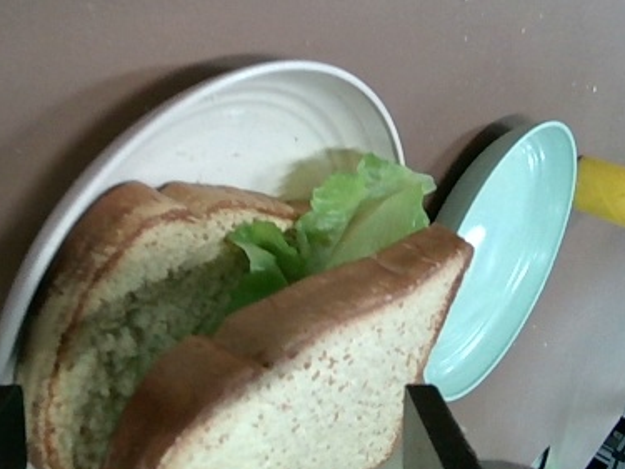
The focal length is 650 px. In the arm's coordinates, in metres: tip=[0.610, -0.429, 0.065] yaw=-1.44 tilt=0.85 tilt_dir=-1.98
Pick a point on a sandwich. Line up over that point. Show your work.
Sandwich: pixel (227, 339)
Spot straight below the gripper: (216, 398)
Gap right in the image ≈ 0.013 m
Gap up in the image ≈ 0.005 m
Image right, in the arm's axes = (cos(yaw), sin(yaw)) = (cos(-1.44), sin(-1.44)) = (0.130, -0.991)
Image up, in the arm's axes = (-sin(yaw), cos(yaw)) = (0.991, 0.130)
Move = gap right * image right + gap up * image up = 0.013 * (0.130, -0.991) + 0.005 * (0.991, 0.130) = (0.007, -0.012) m
New position = tip + move = (0.610, -0.429) + (0.007, -0.012) = (0.617, -0.441) m
Length of the move = sqrt(0.007^2 + (-0.012)^2) = 0.014 m
Already lined up (within 0.02 m)? 0.014 < 0.02, so yes
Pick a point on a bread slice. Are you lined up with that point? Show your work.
Bread slice: pixel (257, 418)
Spot straight below the gripper: (216, 398)
Gap right in the image ≈ 0.009 m
Gap up in the image ≈ -0.010 m
Image right, in the arm's axes = (cos(yaw), sin(yaw)) = (cos(-1.44), sin(-1.44)) = (0.130, -0.991)
Image up, in the arm's axes = (-sin(yaw), cos(yaw)) = (0.991, 0.130)
Move = gap right * image right + gap up * image up = 0.009 * (0.130, -0.991) + (-0.010) * (0.991, 0.130) = (-0.009, -0.010) m
New position = tip + move = (0.610, -0.429) + (-0.009, -0.010) = (0.601, -0.439) m
Length of the move = sqrt((-0.009)^2 + (-0.010)^2) = 0.013 m
Lined up (within 0.02 m)? 0.013 < 0.02, so yes
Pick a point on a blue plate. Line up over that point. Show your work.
Blue plate: pixel (509, 204)
Spot straight below the gripper: (216, 398)
Gap right in the image ≈ 0.324 m
Gap up in the image ≈ -0.117 m, ignoring height (the point only appears above the landing spot because of the viewpoint)
Image right, in the arm's axes = (cos(yaw), sin(yaw)) = (cos(-1.44), sin(-1.44)) = (0.130, -0.991)
Image up, in the arm's axes = (-sin(yaw), cos(yaw)) = (0.991, 0.130)
Move = gap right * image right + gap up * image up = 0.324 * (0.130, -0.991) + (-0.117) * (0.991, 0.130) = (-0.074, -0.336) m
New position = tip + move = (0.610, -0.429) + (-0.074, -0.336) = (0.536, -0.765) m
Length of the move = sqrt((-0.074)^2 + (-0.336)^2) = 0.344 m
Already lined up (within 0.02 m)? 0.344 >= 0.02, so no
